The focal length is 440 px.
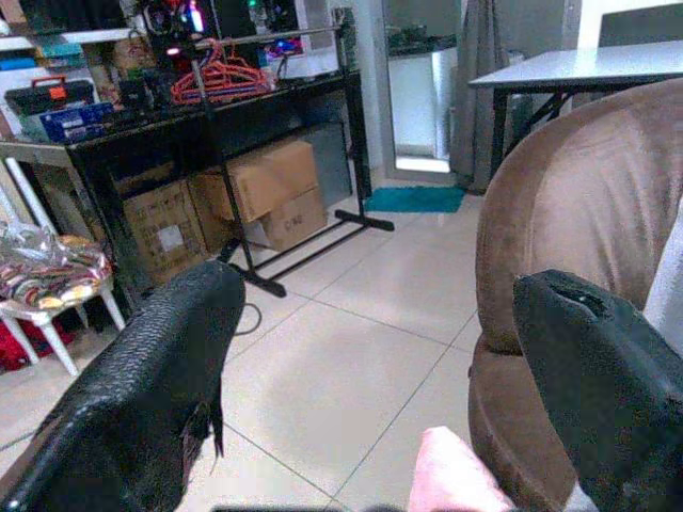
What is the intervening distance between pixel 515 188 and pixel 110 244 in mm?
1245

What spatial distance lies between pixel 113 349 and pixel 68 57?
1916 millimetres

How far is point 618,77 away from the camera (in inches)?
35.94

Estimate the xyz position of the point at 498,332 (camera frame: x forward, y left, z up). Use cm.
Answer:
(70.9, -24.5, -12.3)

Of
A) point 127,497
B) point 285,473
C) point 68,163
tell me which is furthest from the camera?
point 68,163

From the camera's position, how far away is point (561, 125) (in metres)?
0.770

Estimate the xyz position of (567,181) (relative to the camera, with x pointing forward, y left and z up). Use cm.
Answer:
(69.7, -35.1, 12.0)

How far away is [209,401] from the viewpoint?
8.0 centimetres

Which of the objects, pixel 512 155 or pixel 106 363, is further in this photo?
pixel 512 155

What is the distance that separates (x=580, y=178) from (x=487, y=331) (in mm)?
292

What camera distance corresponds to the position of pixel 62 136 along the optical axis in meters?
1.420

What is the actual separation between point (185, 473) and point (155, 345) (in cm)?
2.4

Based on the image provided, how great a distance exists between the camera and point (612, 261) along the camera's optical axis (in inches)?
29.19

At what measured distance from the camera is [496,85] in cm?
105.6

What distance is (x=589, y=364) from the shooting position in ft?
0.242

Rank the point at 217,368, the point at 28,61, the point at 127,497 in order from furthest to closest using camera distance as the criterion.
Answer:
the point at 28,61 > the point at 217,368 > the point at 127,497

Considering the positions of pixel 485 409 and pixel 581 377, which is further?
pixel 485 409

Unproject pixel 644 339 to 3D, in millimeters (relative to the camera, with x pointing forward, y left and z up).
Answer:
(68, -46, -13)

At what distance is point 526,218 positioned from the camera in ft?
2.180

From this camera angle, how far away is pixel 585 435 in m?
0.077

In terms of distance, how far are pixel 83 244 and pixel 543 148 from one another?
133.5cm

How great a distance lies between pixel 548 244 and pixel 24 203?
5.955 ft

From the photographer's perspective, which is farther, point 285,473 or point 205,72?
point 205,72
